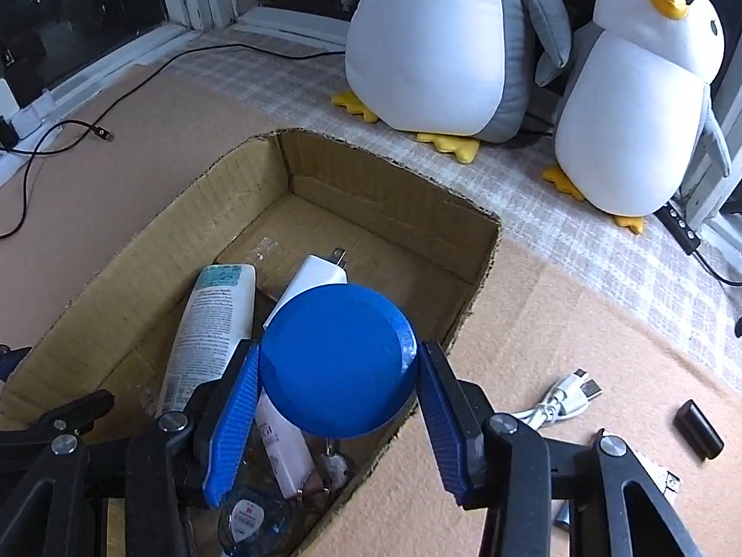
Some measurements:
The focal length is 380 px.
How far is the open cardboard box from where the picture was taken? I'd say 22.3 centimeters.
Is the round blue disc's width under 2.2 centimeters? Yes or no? no
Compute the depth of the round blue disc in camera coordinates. The depth is 11.0 centimeters.
